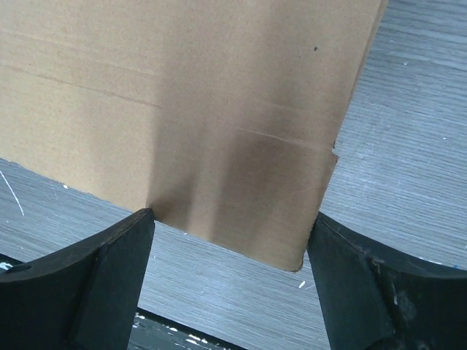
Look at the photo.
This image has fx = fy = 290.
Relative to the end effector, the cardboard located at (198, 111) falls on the left.
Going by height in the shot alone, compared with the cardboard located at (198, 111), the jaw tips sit lower.
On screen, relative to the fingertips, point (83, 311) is lower.
